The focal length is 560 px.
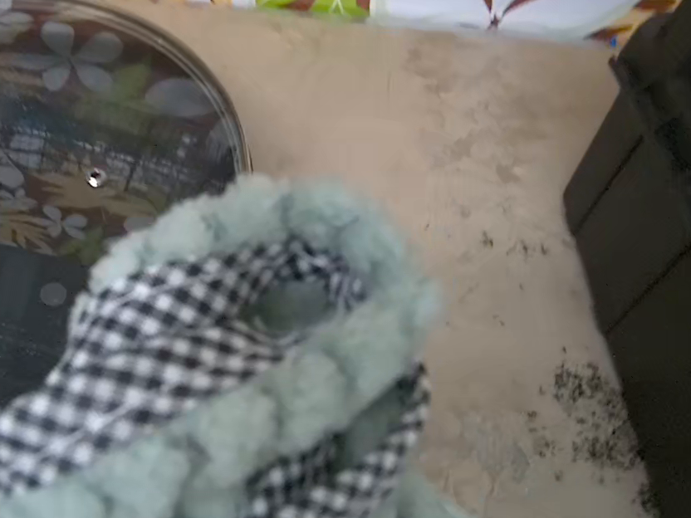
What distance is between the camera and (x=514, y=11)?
0.584 meters

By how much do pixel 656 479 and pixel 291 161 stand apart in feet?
0.886

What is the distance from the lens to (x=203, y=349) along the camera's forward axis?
0.215 feet

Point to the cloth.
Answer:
(194,454)

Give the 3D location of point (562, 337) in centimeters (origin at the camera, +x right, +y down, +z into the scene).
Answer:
(12.0, 4.4, 36.4)

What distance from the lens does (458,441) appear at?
309 millimetres

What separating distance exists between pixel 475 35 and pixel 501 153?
144 mm

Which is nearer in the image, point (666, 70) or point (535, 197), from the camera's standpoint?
point (666, 70)

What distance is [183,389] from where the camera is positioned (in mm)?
63

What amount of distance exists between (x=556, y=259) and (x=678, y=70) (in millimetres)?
120

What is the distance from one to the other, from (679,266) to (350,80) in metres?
0.267

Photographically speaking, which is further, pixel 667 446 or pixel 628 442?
pixel 628 442

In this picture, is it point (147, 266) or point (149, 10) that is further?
point (149, 10)

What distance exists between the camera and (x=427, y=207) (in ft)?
1.338

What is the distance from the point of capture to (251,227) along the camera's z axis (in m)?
0.071

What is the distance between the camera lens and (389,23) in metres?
0.582

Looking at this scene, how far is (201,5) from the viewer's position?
53.5cm

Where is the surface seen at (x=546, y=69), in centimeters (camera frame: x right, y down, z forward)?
(15.7, -14.5, 53.0)
